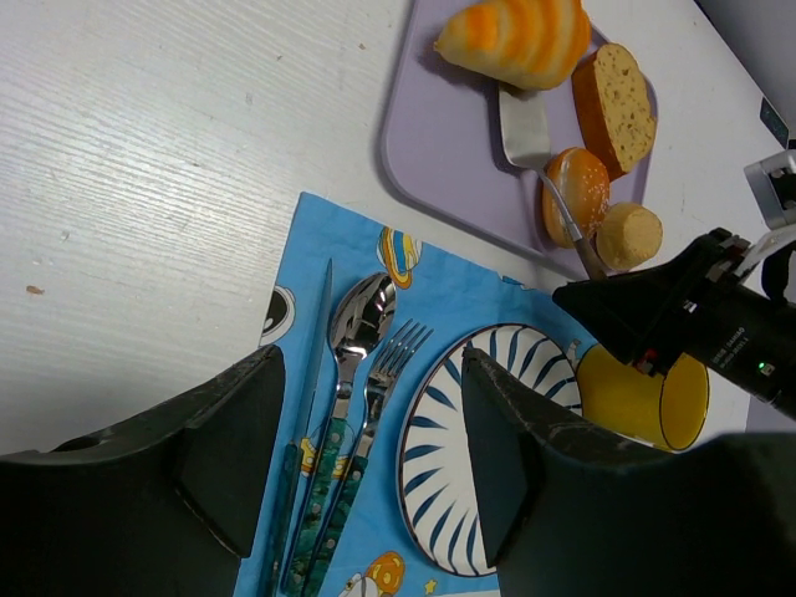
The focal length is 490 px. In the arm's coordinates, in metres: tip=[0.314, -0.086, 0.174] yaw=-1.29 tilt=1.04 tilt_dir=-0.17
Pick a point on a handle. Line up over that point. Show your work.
Handle: at (346, 496)
Going straight down, the gripper lands at: (217, 333)
Gap right in the picture ≈ 0.081 m
Gap up in the picture ≈ -0.111 m
Picture right, in the arm's axes = (cos(yaw), sin(yaw)) = (cos(-1.29), sin(-1.29)) = (0.277, -0.961)
Picture up, in the arm's axes = (-sin(yaw), cos(yaw)) = (0.961, 0.277)
Move = gap right × picture right + gap up × picture up = 0.081 × (0.277, -0.961) + (-0.111) × (0.961, 0.277) = (-0.084, -0.109) m
New position = tip + move = (0.314, -0.086) + (-0.084, -0.109) = (0.230, -0.195) m
Length of the move = √((-0.084)² + (-0.109)²) = 0.138 m
Lined up before moving (within 0.02 m)? 0.138 ≥ 0.02, so no
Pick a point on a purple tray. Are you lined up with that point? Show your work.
Purple tray: at (449, 168)
Going straight down, the gripper lands at: (217, 333)
Gap right in the picture ≈ 0.167 m
Gap up in the picture ≈ 0.117 m
Picture right, in the arm's axes = (cos(yaw), sin(yaw)) = (cos(-1.29), sin(-1.29)) = (0.277, -0.961)
Picture up, in the arm's axes = (-sin(yaw), cos(yaw)) = (0.961, 0.277)
Move = gap right × picture right + gap up × picture up = 0.167 × (0.277, -0.961) + 0.117 × (0.961, 0.277) = (0.159, -0.128) m
New position = tip + move = (0.314, -0.086) + (0.159, -0.128) = (0.473, -0.214) m
Length of the move = √(0.159² + (-0.128)²) = 0.204 m
Lined up (within 0.02 m)? 0.204 ≥ 0.02, so no
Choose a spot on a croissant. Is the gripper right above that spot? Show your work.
Croissant: at (526, 44)
Going straight down, the gripper lands at: (217, 333)
Gap right in the picture ≈ 0.193 m
Gap up in the picture ≈ 0.198 m
Picture right, in the arm's axes = (cos(yaw), sin(yaw)) = (cos(-1.29), sin(-1.29)) = (0.277, -0.961)
Picture up, in the arm's axes = (-sin(yaw), cos(yaw)) = (0.961, 0.277)
Move = gap right × picture right + gap up × picture up = 0.193 × (0.277, -0.961) + 0.198 × (0.961, 0.277) = (0.244, -0.131) m
New position = tip + move = (0.314, -0.086) + (0.244, -0.131) = (0.558, -0.217) m
Length of the move = √(0.244² + (-0.131)²) = 0.277 m
Lined up (within 0.02 m)? 0.277 ≥ 0.02, so no
